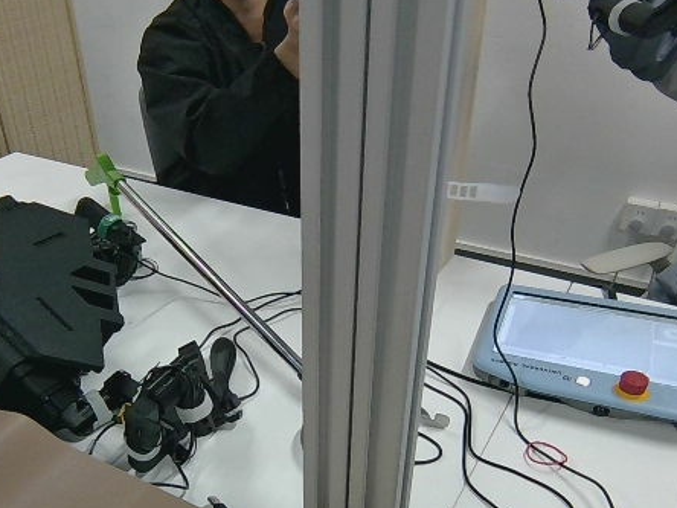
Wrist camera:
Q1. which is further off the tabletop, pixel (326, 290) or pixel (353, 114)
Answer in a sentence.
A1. It's pixel (353, 114).

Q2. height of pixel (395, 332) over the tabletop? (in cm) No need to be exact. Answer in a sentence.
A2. Its height is 24 cm.

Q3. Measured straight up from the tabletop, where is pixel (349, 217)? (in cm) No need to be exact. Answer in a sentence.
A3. It's 30 cm up.

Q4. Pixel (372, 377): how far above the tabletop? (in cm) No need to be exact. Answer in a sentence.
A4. It's 21 cm up.

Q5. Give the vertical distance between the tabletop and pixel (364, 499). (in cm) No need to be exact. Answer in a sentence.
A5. It's 12 cm up.

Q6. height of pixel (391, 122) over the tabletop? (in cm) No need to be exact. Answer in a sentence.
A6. Its height is 34 cm.

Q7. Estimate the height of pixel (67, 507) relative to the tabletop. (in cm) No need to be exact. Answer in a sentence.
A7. It's 0 cm up.

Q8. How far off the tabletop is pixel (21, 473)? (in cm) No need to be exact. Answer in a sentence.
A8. Its height is 0 cm.

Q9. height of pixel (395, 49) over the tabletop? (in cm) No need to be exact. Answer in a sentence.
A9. Its height is 37 cm.

